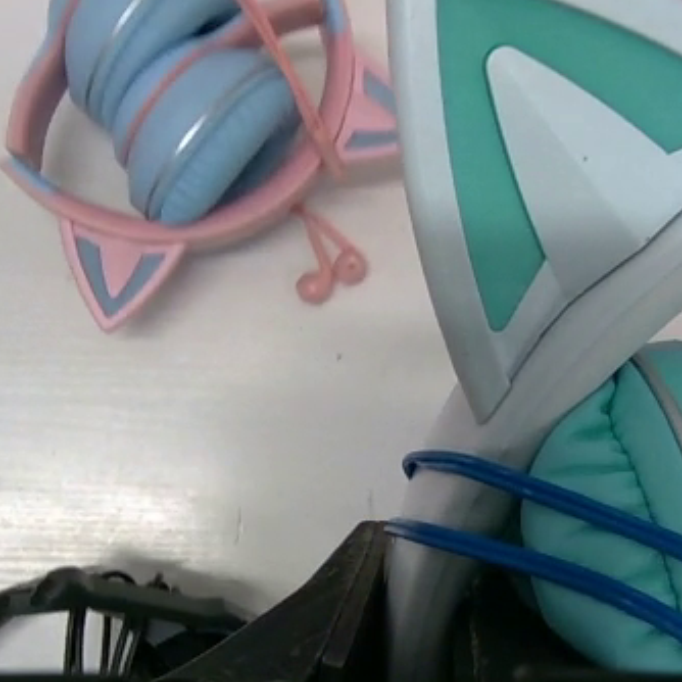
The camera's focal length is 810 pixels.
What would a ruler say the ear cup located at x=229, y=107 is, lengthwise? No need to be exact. ~8 centimetres
